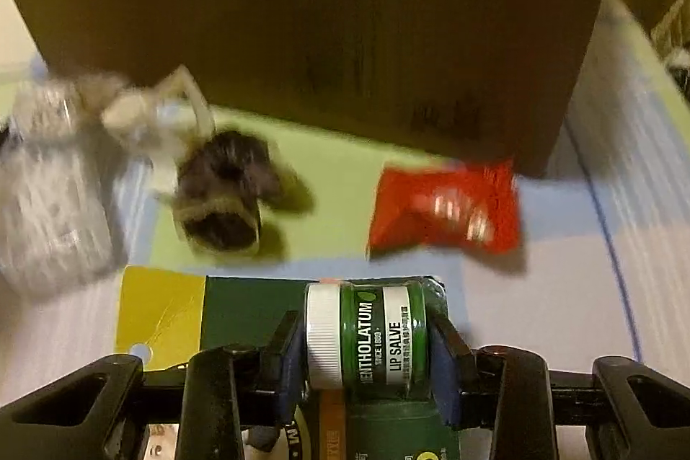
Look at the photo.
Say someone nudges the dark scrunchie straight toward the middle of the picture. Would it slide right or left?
Right.
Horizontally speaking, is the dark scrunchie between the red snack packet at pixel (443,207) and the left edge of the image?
Yes.
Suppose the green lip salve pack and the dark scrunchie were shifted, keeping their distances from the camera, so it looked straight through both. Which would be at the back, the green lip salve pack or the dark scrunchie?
The dark scrunchie.
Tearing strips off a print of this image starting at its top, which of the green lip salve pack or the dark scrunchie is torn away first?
The dark scrunchie.
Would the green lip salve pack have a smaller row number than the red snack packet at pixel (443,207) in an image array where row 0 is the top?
No.
